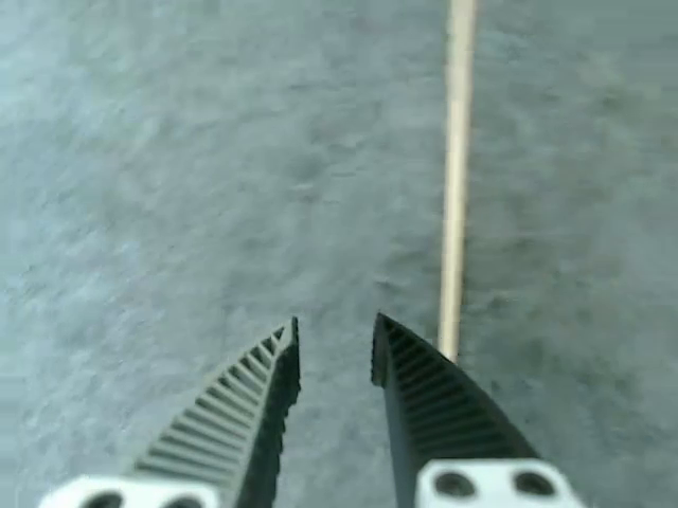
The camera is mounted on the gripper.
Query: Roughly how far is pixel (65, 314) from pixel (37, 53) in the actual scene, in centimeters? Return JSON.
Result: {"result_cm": 12.5}
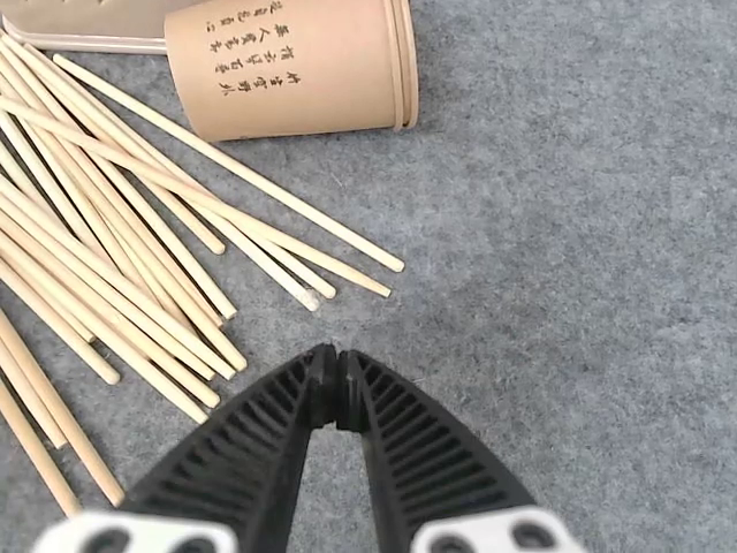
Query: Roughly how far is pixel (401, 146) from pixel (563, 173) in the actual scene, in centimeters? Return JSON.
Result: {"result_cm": 8.0}
